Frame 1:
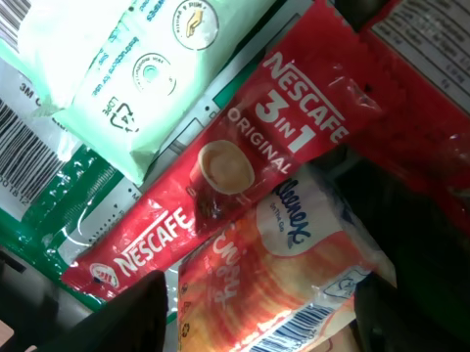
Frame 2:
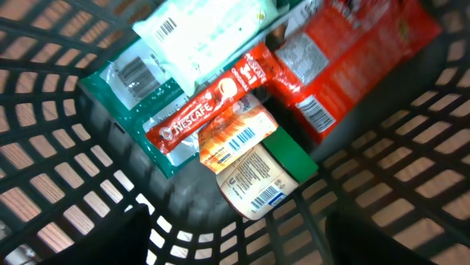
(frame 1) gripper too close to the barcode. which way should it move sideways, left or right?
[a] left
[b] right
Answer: [b] right
